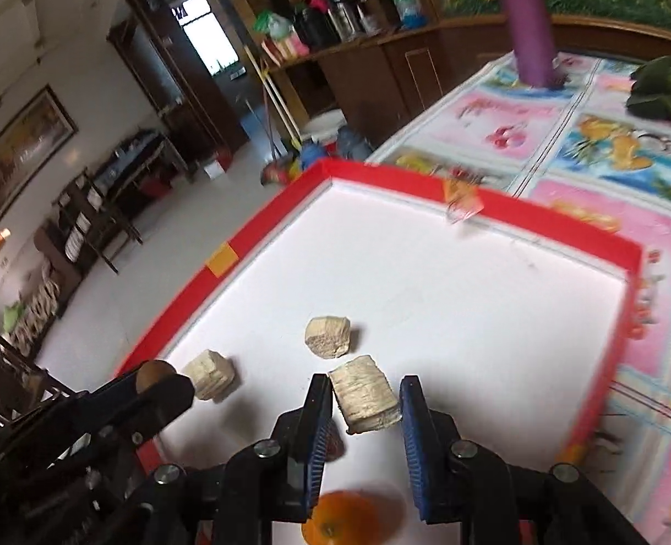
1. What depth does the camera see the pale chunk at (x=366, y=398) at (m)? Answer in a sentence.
I'd say 0.108 metres.
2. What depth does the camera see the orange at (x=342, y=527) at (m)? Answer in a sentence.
I'd say 0.097 metres.
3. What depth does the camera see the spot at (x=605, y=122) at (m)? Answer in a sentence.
I'd say 0.228 metres.
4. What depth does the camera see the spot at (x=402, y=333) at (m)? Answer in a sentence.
I'd say 0.172 metres.
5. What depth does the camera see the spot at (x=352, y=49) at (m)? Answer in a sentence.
I'd say 1.190 metres.
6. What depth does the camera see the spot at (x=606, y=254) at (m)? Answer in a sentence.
I'd say 0.136 metres.
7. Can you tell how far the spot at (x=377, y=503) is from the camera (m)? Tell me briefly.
About 0.119 metres.
